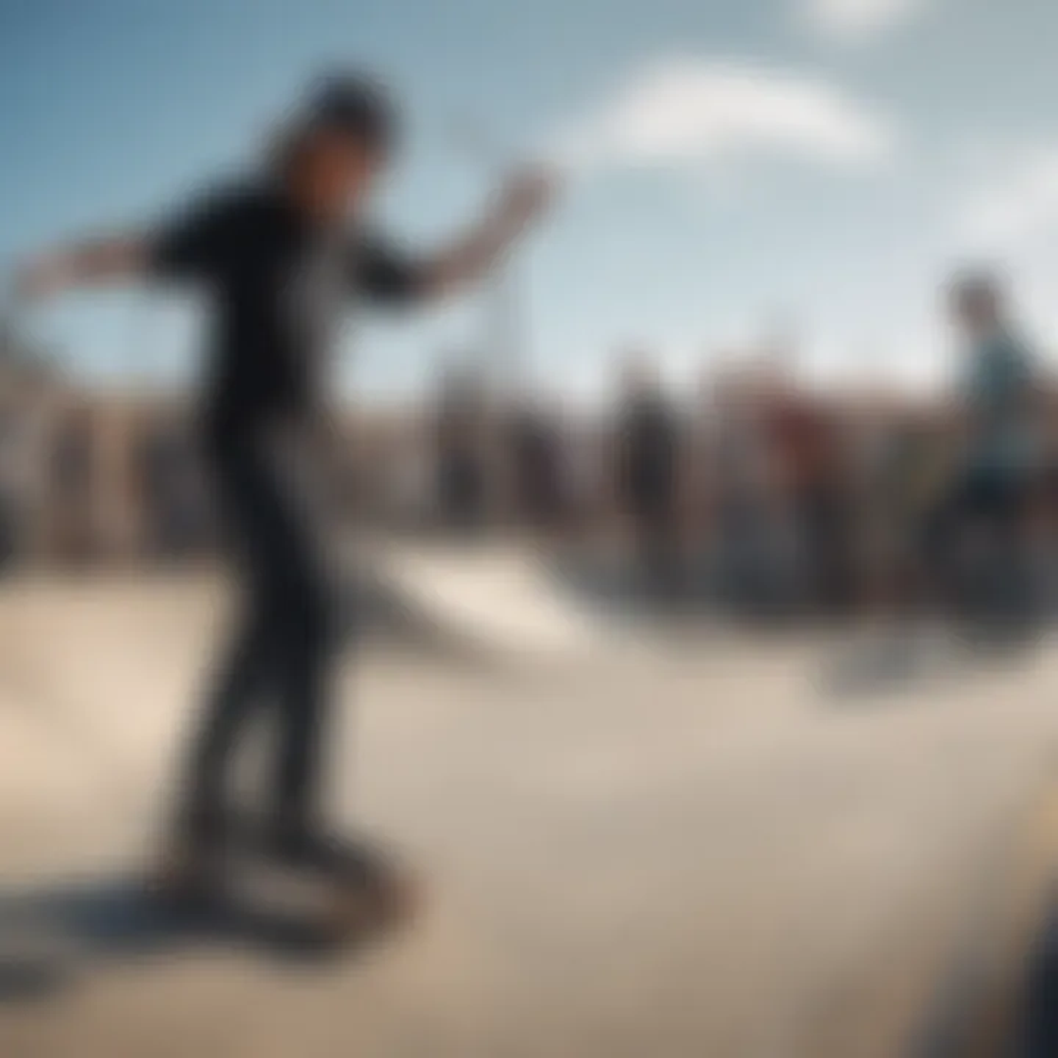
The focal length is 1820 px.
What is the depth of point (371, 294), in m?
4.117
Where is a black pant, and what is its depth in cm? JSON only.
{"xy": [266, 642], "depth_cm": 392.0}
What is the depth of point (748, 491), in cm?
497.5
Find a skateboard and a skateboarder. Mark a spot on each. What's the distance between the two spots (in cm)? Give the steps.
Skateboard: at (290, 894), depth ≈ 392.4 cm
Skateboarder: at (276, 428), depth ≈ 392.4 cm
Gap in the image plane ≈ 100.2 cm
Depth gap = 392.4 - 392.4 = 0.0 cm
Straight-line distance = sqrt(gap in the image plane^2 + depth gap^2) = sqrt(100.2^2 + 0.0^2) = 100.2 cm
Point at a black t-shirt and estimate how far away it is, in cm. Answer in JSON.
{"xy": [274, 299], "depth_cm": 396.9}
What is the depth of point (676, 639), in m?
4.795
